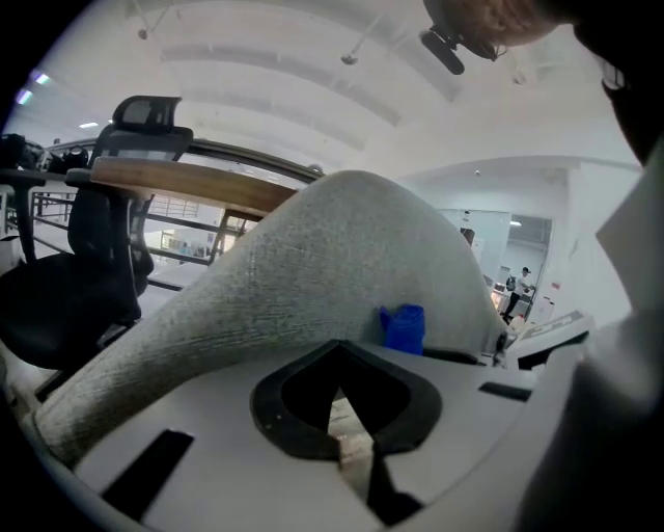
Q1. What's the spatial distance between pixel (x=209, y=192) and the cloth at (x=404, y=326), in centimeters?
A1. Around 22.4 cm

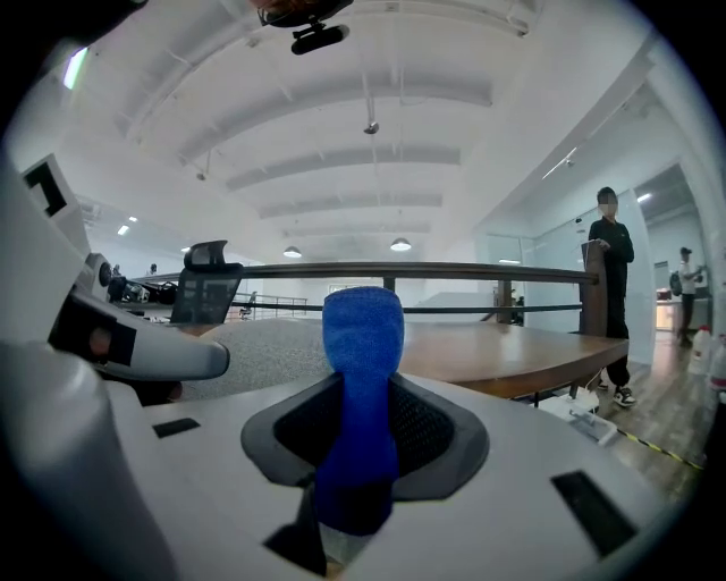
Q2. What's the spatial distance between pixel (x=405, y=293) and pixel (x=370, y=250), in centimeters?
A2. Around 218.8 cm

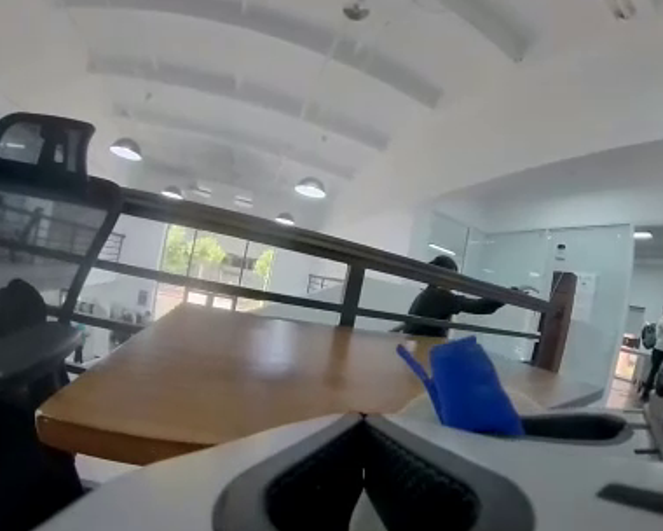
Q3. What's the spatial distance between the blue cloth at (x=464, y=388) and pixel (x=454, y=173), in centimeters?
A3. Around 317.6 cm

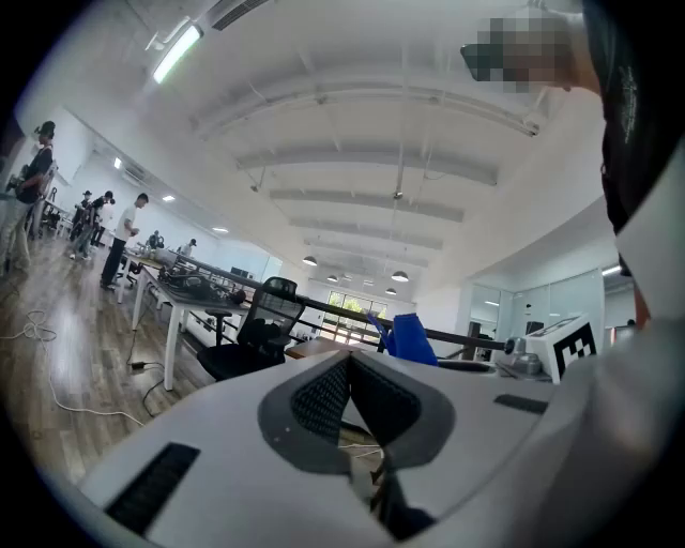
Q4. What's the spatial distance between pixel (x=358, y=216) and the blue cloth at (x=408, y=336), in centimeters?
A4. Around 476.9 cm

